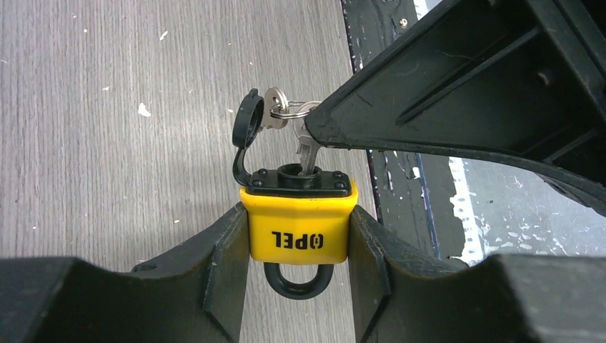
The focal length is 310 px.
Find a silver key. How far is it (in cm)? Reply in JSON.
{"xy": [274, 98], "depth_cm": 12.9}
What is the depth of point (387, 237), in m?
0.100
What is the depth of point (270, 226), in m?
0.130
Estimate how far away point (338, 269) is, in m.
0.260
